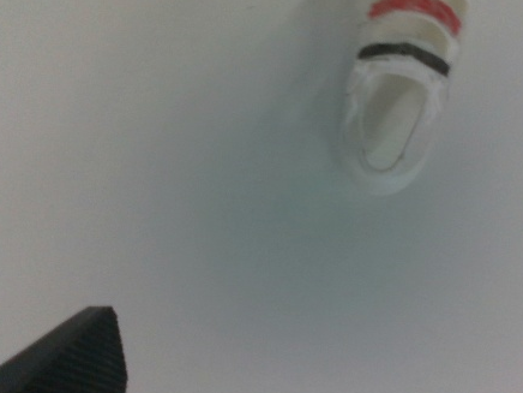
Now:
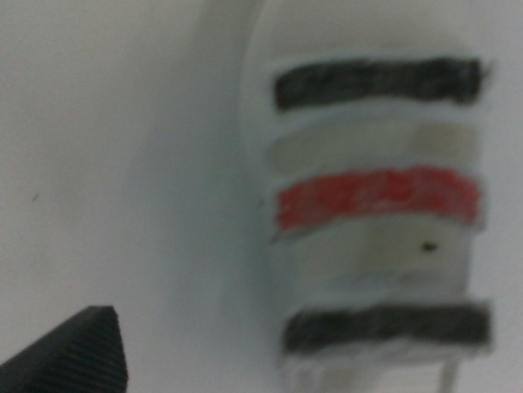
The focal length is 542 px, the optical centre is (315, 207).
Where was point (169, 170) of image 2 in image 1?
[311, 16]
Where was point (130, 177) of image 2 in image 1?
[290, 16]
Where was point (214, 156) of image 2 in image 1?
[336, 12]
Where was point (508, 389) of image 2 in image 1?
[470, 198]
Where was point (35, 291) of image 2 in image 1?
[223, 70]
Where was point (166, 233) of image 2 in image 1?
[299, 52]
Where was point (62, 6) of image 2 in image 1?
out of view
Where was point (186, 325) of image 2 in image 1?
[295, 110]
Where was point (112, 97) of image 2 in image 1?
out of view
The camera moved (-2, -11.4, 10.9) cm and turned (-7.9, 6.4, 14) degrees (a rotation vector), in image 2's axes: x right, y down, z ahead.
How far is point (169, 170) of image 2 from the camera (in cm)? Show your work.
Same point in image 1: (311, 16)
Lens distortion: small
Without the rotation = (311, 16) rotated by (7.9, -6.4, -14) degrees = (189, -60)
Disparity in y = -60 - 170 = -230 px
Pixels from centre = -60 - 207 = -267 px
Depth = (focal length × move down - pixels from centre × move ahead) / disparity = (542 × (-11.4) - (-267) × 10.9) / (-230) = (-6178.8 - (-2910.3)) / (-230) = -3268.5 / (-230) = 14.2 cm
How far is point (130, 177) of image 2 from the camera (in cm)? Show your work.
Same point in image 1: (290, 16)
Lens distortion: small
Without the rotation = (290, 16) rotated by (7.9, -6.4, -14) degrees = (167, -56)
Disparity in y = -56 - 177 = -233 px
Pixels from centre = -56 - 207 = -263 px
Depth = (focal length × move down - pixels from centre × move ahead) / disparity = (542 × (-11.4) - (-263) × 10.9) / (-233) = (-6178.8 - (-2866.7)) / (-233) = -3312.1 / (-233) = 14.2 cm
